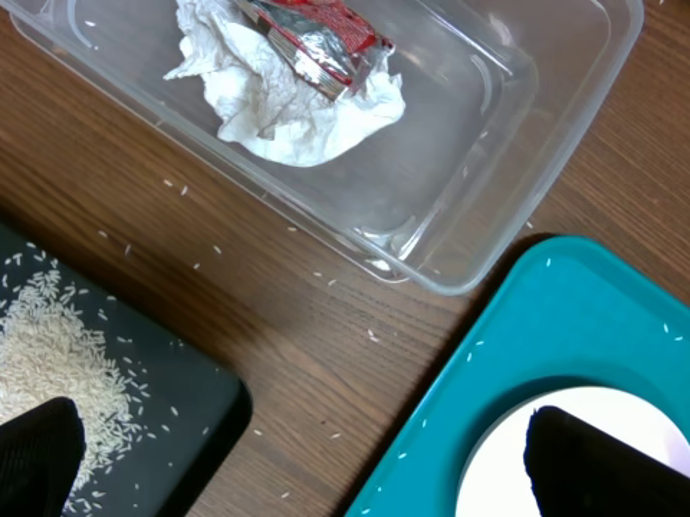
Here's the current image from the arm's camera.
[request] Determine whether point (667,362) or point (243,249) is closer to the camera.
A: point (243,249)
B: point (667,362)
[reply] A
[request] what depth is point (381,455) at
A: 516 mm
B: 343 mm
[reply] B
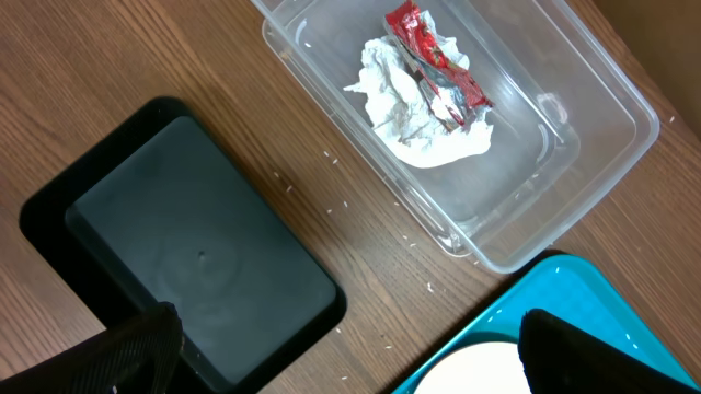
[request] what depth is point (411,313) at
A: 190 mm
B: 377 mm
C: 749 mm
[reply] B
